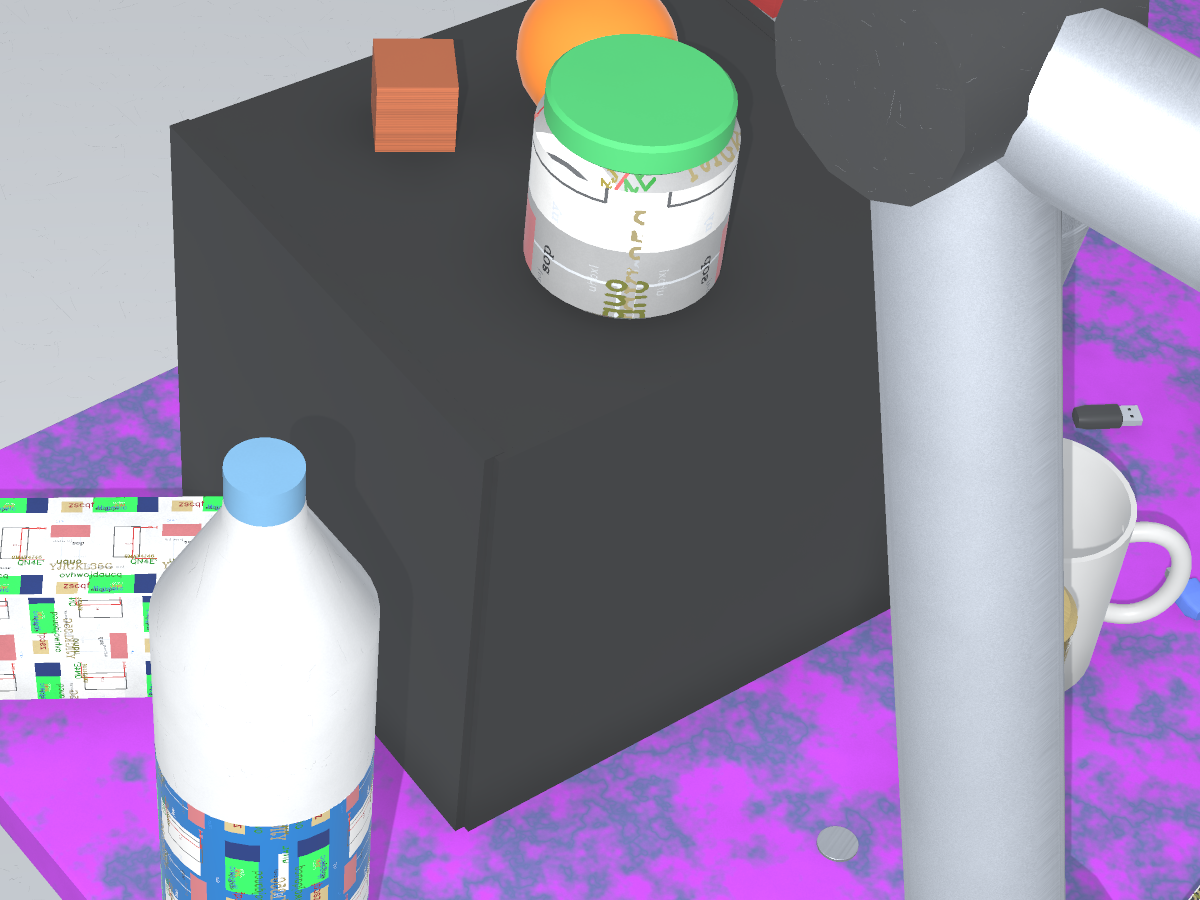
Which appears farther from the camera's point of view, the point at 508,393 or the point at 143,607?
the point at 143,607

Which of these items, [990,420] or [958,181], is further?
[990,420]

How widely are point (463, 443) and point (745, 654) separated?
0.274 m

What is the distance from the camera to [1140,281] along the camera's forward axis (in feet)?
5.139

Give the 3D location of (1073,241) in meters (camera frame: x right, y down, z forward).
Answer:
(0.256, -0.113, 1.438)

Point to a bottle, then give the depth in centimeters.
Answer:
(264, 696), 98.7 centimeters

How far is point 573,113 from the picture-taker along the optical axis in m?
1.081

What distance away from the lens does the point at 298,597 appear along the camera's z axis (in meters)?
0.980

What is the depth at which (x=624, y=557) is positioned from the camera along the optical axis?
1.173 m

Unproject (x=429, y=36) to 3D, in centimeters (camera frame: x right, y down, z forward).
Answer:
(-8.1, -19.7, 126.8)

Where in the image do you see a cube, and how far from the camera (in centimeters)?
[414,95], 118.2 centimeters

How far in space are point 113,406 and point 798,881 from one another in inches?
17.91

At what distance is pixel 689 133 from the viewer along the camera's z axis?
1.078m

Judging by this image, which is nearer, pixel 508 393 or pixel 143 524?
pixel 508 393

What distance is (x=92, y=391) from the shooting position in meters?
2.697

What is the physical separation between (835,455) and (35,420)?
1580 millimetres

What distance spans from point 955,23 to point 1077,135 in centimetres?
5.0

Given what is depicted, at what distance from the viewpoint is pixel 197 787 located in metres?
1.035

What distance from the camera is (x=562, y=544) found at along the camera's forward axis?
113.6cm
